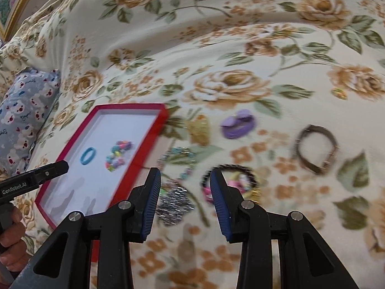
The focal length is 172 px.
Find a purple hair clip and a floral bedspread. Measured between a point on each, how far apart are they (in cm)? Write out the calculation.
Purple hair clip: pixel (238, 124), depth ≈ 22.9 cm
Floral bedspread: pixel (235, 49), depth ≈ 37.1 cm
Difference in the image plane ≈ 19.3 cm
Depth difference = 37.1 − 22.9 = 14.2 cm
Distance = √(difference in the image plane² + depth difference²) = √(19.3² + 14.2²) = 24.0 cm
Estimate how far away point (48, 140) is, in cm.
50.1
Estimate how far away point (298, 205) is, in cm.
13.4
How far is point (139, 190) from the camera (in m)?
0.09
